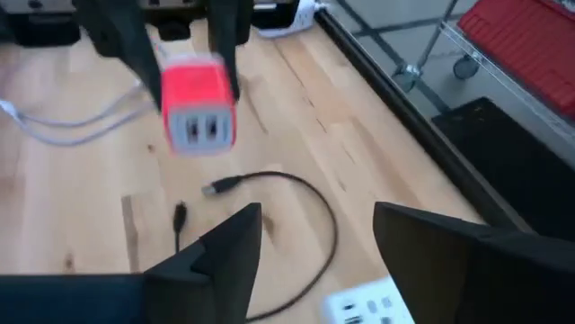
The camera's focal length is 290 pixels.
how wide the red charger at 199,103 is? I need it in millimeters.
31

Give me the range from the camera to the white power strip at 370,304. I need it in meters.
0.231

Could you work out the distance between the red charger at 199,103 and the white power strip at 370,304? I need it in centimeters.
20.3

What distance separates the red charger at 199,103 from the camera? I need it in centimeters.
12.6

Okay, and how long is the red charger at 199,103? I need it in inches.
1.9

